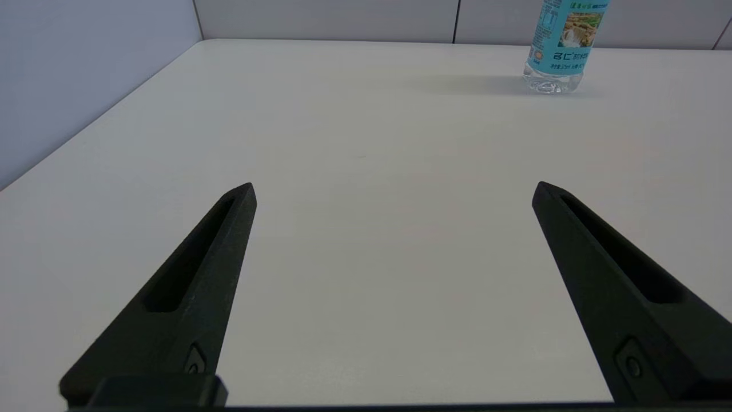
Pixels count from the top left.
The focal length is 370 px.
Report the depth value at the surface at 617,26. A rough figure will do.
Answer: Approx. 56cm.
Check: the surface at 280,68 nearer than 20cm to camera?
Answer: No.
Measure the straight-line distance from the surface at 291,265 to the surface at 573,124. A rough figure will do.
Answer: Approx. 32cm.
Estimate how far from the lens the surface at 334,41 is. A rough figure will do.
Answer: Approx. 59cm.
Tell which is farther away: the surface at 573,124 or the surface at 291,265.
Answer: The surface at 573,124.
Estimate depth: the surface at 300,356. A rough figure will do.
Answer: Approx. 19cm.
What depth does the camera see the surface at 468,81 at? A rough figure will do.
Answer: Approx. 47cm.
